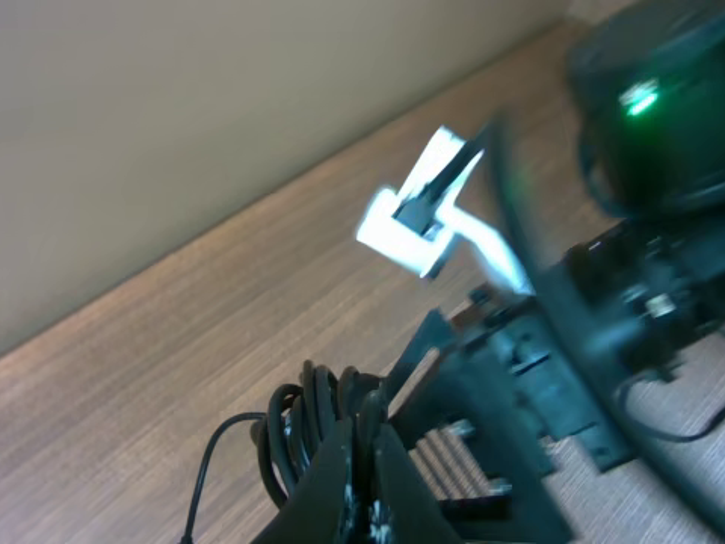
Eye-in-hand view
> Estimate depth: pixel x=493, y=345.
About 160 mm.
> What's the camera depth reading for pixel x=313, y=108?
About 525 mm.
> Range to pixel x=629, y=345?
About 178 mm.
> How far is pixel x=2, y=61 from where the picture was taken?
About 295 mm.
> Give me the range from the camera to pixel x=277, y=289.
About 480 mm.
